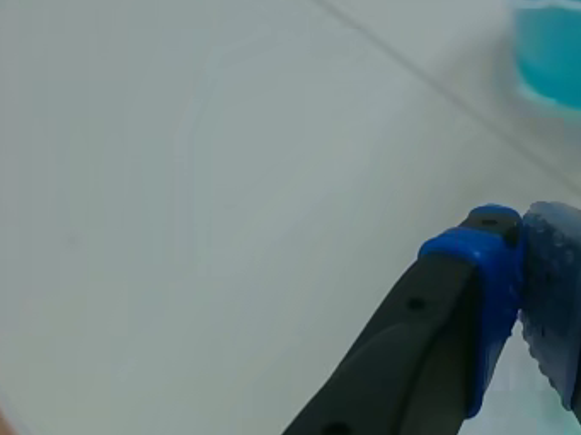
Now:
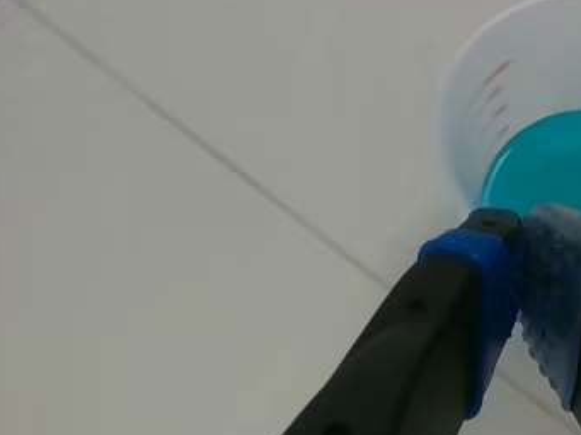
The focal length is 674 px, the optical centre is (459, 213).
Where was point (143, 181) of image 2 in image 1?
[241, 4]
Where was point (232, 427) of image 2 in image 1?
[307, 176]
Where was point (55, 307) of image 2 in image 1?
[166, 91]
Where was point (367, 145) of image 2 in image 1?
out of view
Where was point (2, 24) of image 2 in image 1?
out of view
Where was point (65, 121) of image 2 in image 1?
out of view
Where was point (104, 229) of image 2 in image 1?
[208, 37]
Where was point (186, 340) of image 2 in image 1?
[272, 116]
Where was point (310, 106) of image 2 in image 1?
out of view
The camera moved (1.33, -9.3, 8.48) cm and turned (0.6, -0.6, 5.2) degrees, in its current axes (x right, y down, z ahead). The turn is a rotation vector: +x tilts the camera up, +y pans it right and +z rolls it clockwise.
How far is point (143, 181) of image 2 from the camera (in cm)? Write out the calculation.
In image 1: (241, 4)
Lens distortion: small
With the camera's turn undone = (241, 4) rotated by (-0.6, 0.6, -5.2) degrees = (232, 33)
Parallax in y = 33 - 181 = -148 px
Pixels from centre = 33 - 213 = -180 px
Depth = (focal length * move down - pixels from centre * move ahead) / parallax = (674 * (-9.3) - (-180) * 8.48) / (-148) = (-6268.2 - (-1526.4)) / (-148) = -4741.8 / (-148) = 32.0 cm
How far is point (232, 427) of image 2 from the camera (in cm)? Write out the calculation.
In image 1: (307, 176)
Lens distortion: small
With the camera's turn undone = (307, 176) rotated by (-0.6, 0.6, -5.2) degrees = (312, 197)
Parallax in y = 197 - 427 = -230 px
Pixels from centre = 197 - 213 = -16 px
Depth = (focal length * move down - pixels from centre * move ahead) / parallax = (674 * (-9.3) - (-16) * 8.48) / (-230) = (-6268.2 - (-135.68)) / (-230) = -6132.52 / (-230) = 26.7 cm
